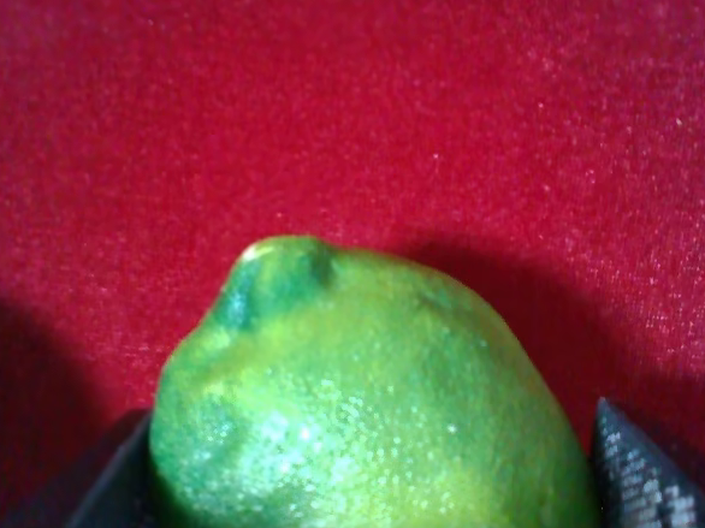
> Estimate the distance between the camera and the point at (x=667, y=146). Tell me briefly.
Maybe 141 millimeters.
> I need to know: is the point at (x=233, y=526) over 54 millimeters from the camera?
Yes.
> At what distance from the camera does the point at (x=229, y=389) appear? Tell me briefly.
93 millimeters.
